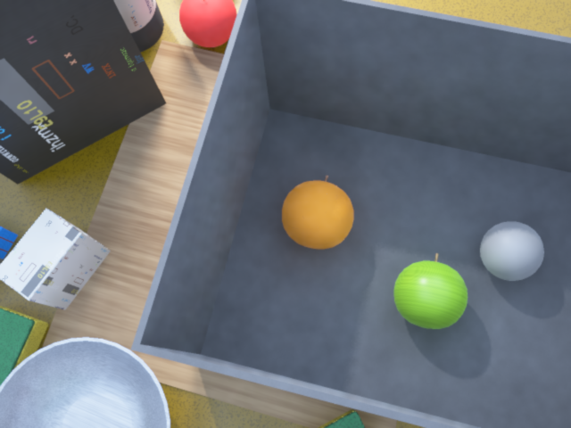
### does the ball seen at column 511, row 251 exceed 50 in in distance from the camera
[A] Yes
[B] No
B

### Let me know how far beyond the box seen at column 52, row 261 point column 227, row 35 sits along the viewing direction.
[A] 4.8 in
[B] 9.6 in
A

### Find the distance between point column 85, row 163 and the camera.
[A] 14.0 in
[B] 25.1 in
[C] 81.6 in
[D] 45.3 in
B

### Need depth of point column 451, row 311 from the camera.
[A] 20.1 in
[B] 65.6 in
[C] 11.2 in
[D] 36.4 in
A

